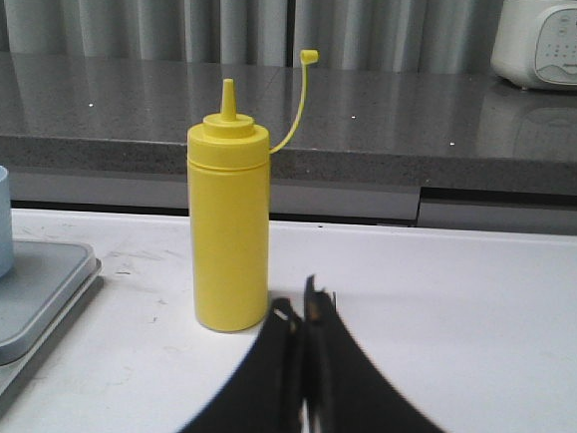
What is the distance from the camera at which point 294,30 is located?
1.115 m

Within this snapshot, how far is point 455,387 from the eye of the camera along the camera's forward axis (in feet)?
1.197

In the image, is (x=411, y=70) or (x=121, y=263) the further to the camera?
(x=411, y=70)

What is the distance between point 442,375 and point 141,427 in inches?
8.60

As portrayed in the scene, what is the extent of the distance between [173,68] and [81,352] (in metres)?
0.791

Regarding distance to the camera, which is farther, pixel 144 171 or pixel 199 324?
pixel 144 171

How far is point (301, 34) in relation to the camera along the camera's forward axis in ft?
3.641

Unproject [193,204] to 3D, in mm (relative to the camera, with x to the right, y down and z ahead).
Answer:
(-67, -9, 350)

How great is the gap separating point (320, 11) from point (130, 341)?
3.029 feet

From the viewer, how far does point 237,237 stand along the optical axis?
349 millimetres

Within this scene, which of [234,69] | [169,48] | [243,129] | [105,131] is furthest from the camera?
[169,48]

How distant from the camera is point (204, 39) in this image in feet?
3.753

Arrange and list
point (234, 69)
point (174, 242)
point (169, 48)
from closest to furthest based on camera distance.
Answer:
1. point (174, 242)
2. point (234, 69)
3. point (169, 48)

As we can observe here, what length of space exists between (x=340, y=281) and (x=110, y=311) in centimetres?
21.5

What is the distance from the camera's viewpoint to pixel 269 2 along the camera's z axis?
108.7 centimetres

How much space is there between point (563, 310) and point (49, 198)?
0.584 metres

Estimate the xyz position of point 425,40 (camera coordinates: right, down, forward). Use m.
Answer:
(0.318, -0.410, 1.134)

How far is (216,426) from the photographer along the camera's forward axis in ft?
0.220

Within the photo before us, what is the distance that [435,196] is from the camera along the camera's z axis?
23.50 inches

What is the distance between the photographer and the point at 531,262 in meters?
0.534

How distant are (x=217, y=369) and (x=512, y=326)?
255 millimetres

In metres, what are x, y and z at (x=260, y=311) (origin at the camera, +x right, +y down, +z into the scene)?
(-0.023, 0.079, 0.411)

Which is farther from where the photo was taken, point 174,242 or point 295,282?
point 174,242
